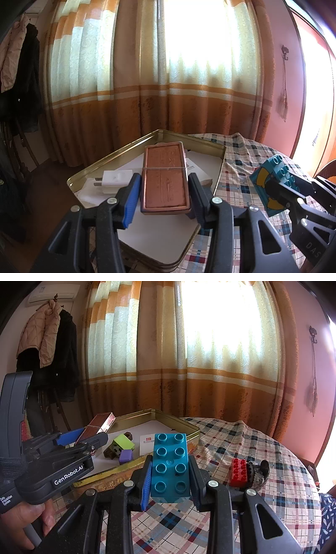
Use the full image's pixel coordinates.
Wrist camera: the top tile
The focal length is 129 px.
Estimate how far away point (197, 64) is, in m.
0.58
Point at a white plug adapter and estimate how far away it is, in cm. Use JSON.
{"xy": [114, 180], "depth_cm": 16.8}
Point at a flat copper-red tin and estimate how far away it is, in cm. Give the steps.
Pixel: (165, 178)
Endpoints: (142, 180), (187, 176)
Size in the image = √((187 − 142)² + (180 − 176)²) = 45 px
Physical size ≈ 4.0 cm
Depth = focal length × physical size / size in the image = 129 × 4.0 / 45 = 11.5 cm
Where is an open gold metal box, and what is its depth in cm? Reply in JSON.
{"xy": [117, 155], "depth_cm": 25.1}
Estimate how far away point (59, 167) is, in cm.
112.5
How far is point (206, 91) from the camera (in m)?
0.62
